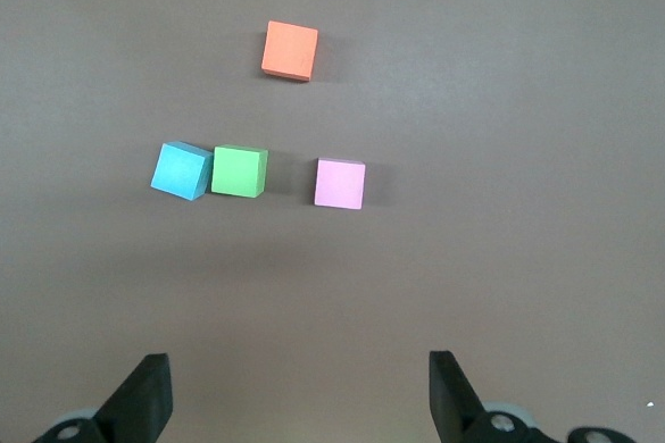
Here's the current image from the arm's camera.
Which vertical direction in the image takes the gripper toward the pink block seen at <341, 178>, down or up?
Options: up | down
up
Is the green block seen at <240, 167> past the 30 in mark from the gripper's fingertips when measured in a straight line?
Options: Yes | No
No
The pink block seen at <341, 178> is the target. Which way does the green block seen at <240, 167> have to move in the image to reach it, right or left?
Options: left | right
right
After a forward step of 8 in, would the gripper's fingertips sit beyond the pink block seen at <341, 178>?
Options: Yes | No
No
